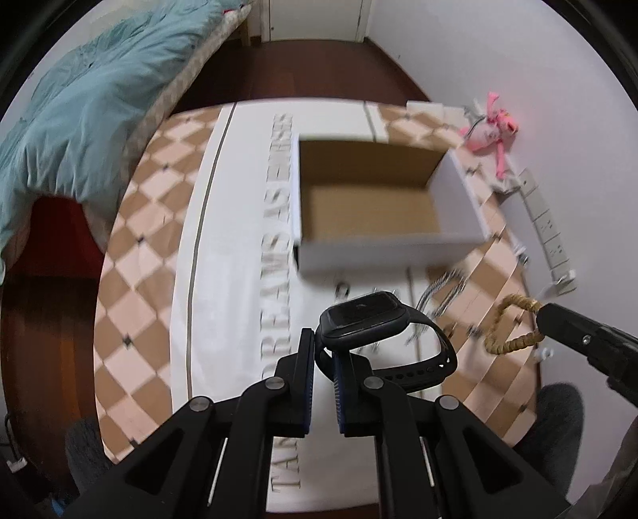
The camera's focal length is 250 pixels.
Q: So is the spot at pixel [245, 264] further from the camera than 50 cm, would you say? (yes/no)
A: no
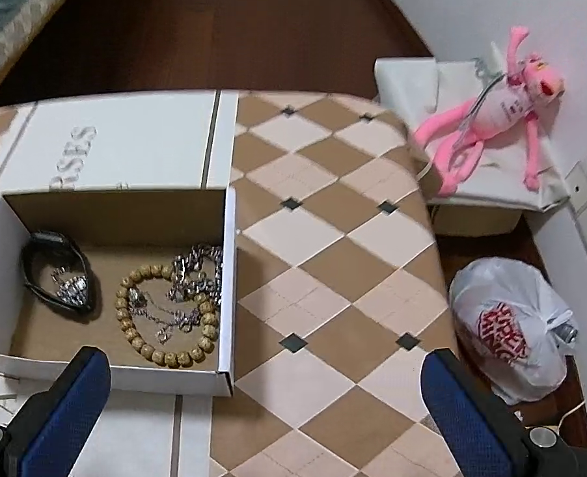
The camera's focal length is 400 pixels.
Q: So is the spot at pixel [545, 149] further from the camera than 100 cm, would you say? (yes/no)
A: no
